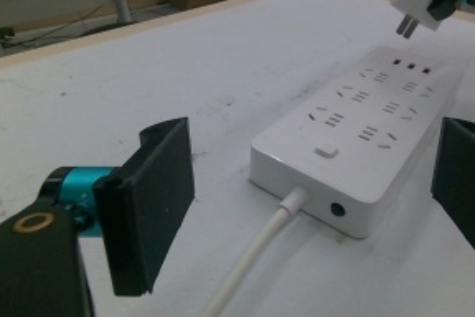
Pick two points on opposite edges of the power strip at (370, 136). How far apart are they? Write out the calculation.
Physical size ≈ 9.0 cm
Opposite edges: (308, 97), (412, 162)
Size in the image = sqrt((412 - 308)^2 + (162 - 97)^2) = 123 px
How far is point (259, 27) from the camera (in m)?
0.480
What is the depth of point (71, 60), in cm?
37.6
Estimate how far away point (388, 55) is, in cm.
34.7
